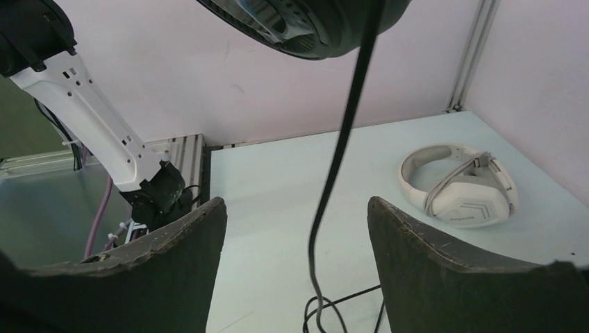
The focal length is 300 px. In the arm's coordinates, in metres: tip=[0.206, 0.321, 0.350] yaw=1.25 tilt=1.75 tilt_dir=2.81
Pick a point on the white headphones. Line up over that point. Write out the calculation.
White headphones: at (473, 201)
Spot straight below the gripper: below the picture
Error right in the picture ≈ 0.270 m
Error up in the picture ≈ 0.224 m
Picture right, in the arm's axes = (cos(yaw), sin(yaw)) = (cos(1.25), sin(1.25)) = (0.315, 0.949)
Picture up, in the arm's axes = (-sin(yaw), cos(yaw)) = (-0.949, 0.315)
Move = error right × picture right + error up × picture up = 0.270 × (0.315, 0.949) + 0.224 × (-0.949, 0.315) = (-0.128, 0.327) m
Target = tip + move = (0.206, 0.321) + (-0.128, 0.327) = (0.078, 0.648) m
Length of the move = √((-0.128)² + 0.327²) = 0.351 m
Lined up before the move (within 0.02 m)? 0.351 ≥ 0.02, so no
